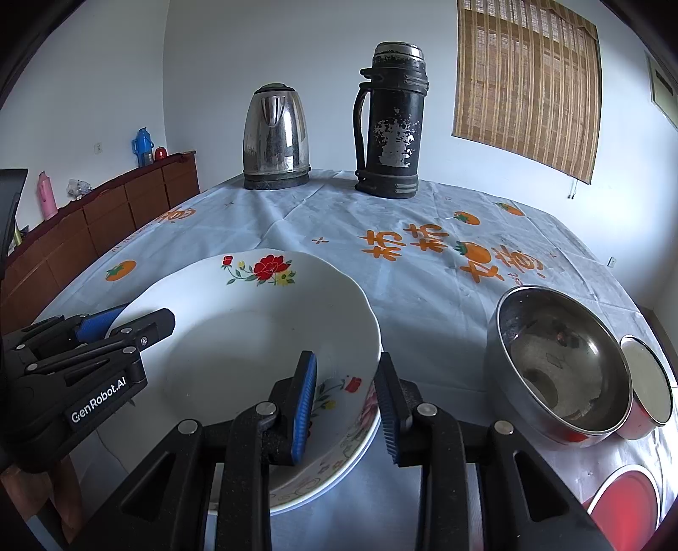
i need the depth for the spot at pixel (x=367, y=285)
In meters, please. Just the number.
0.254
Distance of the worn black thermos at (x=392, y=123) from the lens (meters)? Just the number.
0.400
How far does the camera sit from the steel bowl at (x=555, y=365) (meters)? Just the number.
0.138
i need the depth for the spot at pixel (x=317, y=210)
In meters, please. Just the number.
0.415
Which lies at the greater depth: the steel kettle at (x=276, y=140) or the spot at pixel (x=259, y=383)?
steel kettle at (x=276, y=140)
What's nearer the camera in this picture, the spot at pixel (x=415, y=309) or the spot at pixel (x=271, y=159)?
spot at pixel (x=415, y=309)
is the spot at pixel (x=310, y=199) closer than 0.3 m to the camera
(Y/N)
N
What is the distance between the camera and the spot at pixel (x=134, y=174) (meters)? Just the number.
1.377
